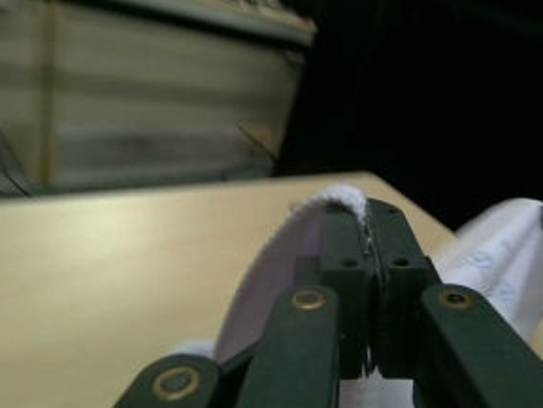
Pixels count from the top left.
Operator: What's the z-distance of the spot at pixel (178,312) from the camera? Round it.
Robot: ~37 centimetres
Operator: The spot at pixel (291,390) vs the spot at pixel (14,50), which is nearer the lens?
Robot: the spot at pixel (291,390)
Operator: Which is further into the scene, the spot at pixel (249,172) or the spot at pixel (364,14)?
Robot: the spot at pixel (249,172)
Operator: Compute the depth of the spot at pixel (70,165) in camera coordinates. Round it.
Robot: ~166 centimetres
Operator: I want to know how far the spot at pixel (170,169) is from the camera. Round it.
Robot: ~188 centimetres
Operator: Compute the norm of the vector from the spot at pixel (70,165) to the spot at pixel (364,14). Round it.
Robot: ~122 centimetres
